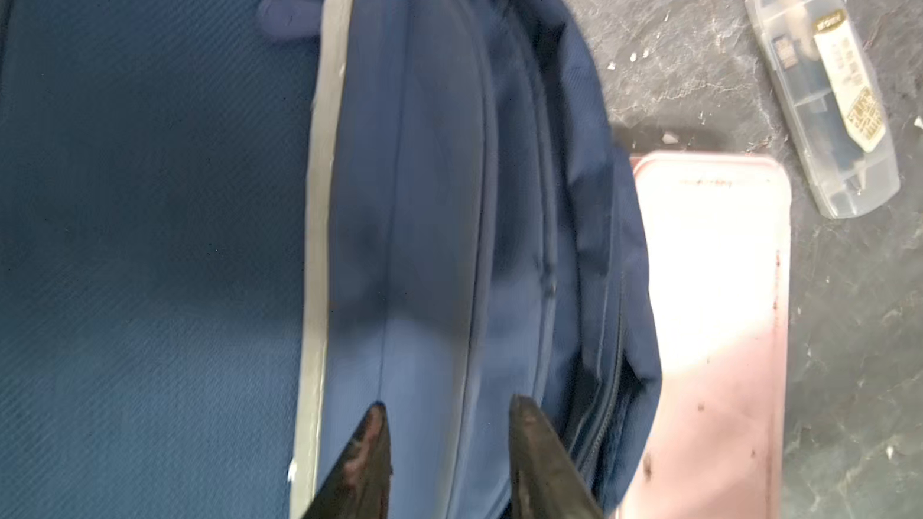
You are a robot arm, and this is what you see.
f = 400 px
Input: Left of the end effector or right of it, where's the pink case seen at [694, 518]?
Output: I'd say right.
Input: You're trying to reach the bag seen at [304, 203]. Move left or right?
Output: I'm going with left.
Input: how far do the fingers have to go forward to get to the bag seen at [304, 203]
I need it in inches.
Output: 2.3 in or so.
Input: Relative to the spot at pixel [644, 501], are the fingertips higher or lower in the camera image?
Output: The fingertips are higher in the camera image.
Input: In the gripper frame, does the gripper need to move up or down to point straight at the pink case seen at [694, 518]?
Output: Move down.
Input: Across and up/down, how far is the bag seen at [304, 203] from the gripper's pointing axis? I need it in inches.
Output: Move 1.9 in to the left and 1.1 in up.
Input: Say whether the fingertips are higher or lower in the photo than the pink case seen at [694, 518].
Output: In the photo, the fingertips appear higher than the pink case seen at [694, 518].
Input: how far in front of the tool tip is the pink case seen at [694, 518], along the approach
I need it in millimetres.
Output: 46 mm ahead.
